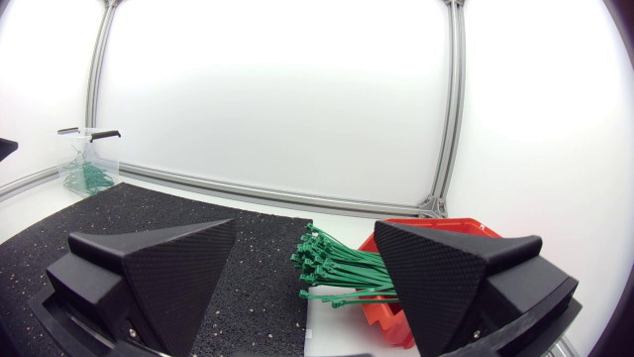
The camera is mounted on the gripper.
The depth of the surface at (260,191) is 24 inches.
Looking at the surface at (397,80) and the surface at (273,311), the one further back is the surface at (397,80).
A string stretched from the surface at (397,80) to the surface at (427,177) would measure 12 inches.
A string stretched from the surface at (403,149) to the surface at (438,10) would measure 19 inches.
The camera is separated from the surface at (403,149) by 24 inches.
